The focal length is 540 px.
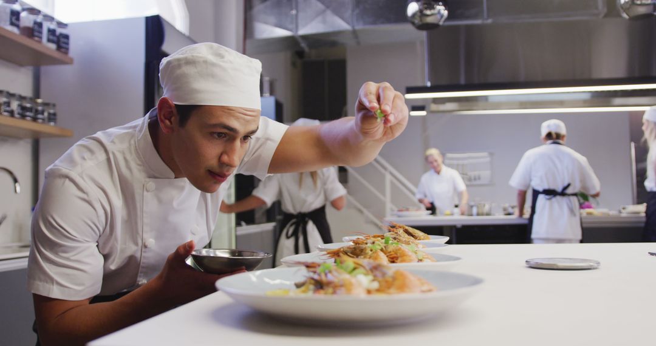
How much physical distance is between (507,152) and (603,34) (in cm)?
517

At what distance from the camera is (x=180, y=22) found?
4.86 metres

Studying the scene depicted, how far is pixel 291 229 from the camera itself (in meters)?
4.24

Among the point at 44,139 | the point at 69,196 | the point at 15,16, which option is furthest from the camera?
the point at 44,139

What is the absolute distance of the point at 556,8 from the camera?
4848 mm

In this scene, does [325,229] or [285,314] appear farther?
[325,229]

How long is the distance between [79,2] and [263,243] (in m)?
2.59

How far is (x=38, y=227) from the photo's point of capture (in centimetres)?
120

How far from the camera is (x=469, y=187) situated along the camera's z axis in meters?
9.57

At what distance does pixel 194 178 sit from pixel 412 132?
8.60 meters

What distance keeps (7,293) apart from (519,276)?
2.27m

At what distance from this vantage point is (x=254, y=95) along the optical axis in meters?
1.39

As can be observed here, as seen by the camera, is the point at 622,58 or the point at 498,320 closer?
the point at 498,320

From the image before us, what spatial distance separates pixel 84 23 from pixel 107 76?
39 centimetres

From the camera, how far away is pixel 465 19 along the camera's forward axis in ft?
17.6

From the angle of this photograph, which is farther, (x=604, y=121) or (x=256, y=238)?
(x=604, y=121)

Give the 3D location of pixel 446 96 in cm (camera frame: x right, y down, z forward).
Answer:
(96, -62, 439)

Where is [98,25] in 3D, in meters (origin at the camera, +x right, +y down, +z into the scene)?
(-1.48, -0.95, 3.49)

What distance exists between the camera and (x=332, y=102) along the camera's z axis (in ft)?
36.7

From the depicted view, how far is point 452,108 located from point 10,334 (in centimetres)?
372

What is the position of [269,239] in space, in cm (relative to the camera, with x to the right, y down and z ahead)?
(-58, 66, 541)

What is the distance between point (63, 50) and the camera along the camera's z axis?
3.24 metres

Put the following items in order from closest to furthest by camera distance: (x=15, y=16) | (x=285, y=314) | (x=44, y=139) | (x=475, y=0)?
1. (x=285, y=314)
2. (x=15, y=16)
3. (x=44, y=139)
4. (x=475, y=0)
